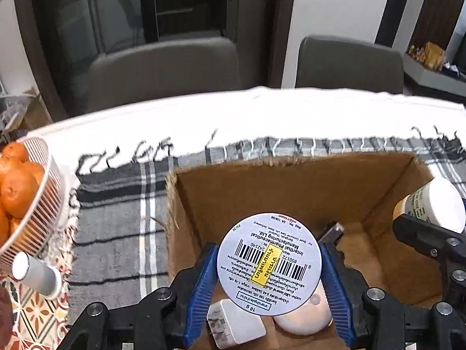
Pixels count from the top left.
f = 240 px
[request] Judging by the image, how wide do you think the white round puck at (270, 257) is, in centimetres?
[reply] About 4.8 cm.
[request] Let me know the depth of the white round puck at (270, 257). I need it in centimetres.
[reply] About 10.6 cm.
